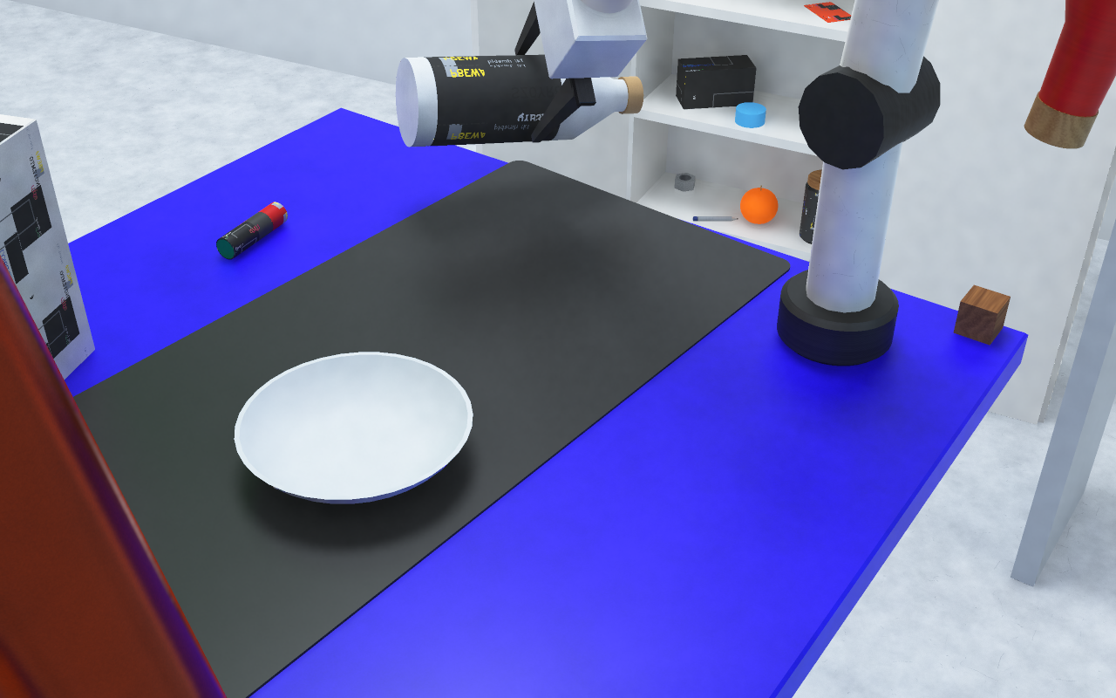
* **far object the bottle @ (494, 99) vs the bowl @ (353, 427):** the bottle
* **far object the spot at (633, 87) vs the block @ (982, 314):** the spot at (633, 87)
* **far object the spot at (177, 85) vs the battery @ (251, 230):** the spot at (177, 85)
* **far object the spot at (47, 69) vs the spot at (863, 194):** the spot at (47, 69)
